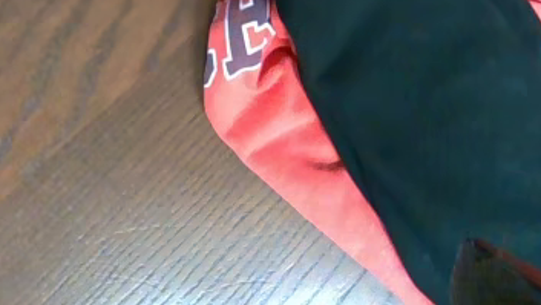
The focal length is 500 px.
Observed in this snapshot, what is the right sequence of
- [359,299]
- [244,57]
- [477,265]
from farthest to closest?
[359,299]
[244,57]
[477,265]

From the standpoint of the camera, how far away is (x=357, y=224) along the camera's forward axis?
0.850 feet

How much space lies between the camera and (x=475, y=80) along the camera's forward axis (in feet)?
0.80

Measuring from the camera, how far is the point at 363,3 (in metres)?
0.23

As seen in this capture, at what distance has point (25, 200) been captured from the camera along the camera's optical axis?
0.24m

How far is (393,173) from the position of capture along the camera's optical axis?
245mm

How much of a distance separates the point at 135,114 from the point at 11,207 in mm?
77

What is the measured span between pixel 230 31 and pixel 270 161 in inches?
2.66

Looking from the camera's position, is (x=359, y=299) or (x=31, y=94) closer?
(x=31, y=94)

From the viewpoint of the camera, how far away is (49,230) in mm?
241

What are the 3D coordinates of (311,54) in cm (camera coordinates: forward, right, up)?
(22.6, 1.8, 4.5)

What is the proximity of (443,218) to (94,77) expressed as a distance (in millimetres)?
181

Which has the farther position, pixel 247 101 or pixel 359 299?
pixel 359 299

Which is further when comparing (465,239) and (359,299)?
(359,299)

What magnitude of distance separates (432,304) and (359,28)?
142 millimetres

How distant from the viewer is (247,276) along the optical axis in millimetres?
261

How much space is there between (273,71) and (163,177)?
7.6 cm

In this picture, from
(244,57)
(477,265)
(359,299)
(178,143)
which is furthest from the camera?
(359,299)

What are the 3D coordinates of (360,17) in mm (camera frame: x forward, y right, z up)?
(227, 40, 61)

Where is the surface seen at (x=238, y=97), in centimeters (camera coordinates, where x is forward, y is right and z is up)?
(23.7, -1.6, 2.6)

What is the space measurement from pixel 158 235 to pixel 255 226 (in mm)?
49

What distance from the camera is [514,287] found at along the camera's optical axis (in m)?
0.09

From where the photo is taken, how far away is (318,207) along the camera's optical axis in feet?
0.84
